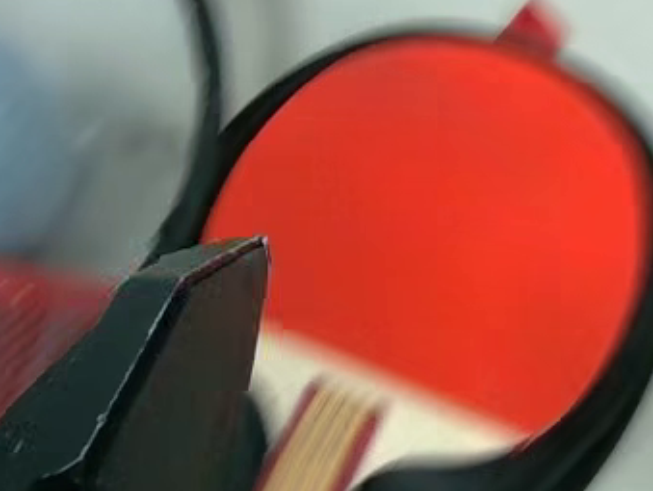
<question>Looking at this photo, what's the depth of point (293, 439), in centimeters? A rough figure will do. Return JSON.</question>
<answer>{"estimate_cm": 24}</answer>
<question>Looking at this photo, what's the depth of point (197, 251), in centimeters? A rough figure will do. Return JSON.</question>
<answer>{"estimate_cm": 10}</answer>
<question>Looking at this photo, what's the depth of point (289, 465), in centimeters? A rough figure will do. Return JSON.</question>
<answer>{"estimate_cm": 24}</answer>
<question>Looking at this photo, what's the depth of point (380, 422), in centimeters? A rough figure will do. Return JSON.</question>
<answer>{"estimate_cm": 25}</answer>
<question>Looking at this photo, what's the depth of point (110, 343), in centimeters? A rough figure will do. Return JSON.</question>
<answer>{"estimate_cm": 7}</answer>
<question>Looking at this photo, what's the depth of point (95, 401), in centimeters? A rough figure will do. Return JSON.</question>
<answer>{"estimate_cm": 7}</answer>
